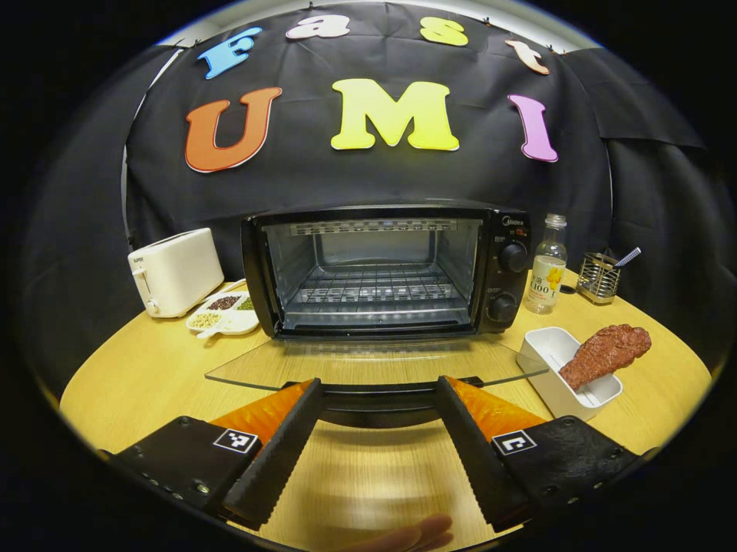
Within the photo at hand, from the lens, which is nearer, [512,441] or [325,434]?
[512,441]

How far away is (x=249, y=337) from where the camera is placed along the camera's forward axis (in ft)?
1.057

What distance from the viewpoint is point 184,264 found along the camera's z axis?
14.46 inches

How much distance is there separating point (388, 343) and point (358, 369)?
5.7cm

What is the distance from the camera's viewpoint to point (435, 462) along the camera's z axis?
135 millimetres

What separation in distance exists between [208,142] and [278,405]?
70.3cm

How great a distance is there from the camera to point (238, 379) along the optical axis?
236 millimetres

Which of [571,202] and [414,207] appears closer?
[414,207]

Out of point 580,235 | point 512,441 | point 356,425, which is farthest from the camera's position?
point 580,235

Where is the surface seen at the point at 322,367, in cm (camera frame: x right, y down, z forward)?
(-5.4, 12.0, 26.2)

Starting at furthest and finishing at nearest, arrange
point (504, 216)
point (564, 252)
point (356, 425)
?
point (564, 252) > point (504, 216) > point (356, 425)

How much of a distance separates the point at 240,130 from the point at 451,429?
735 mm

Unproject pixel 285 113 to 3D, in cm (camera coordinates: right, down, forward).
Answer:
(-21.8, -46.8, 46.5)

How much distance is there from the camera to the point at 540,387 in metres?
0.176

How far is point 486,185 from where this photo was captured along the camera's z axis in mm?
539

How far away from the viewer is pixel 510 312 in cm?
25.5

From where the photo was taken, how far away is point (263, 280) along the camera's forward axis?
10.30 inches

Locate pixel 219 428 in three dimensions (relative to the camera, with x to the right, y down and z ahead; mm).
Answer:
(-62, 69, 67)

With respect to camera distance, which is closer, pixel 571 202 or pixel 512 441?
pixel 512 441

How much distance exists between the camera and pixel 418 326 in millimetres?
277

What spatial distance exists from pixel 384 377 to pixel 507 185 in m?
0.608

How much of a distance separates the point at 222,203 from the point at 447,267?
0.545 meters

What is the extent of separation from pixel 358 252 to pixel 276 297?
0.216 metres
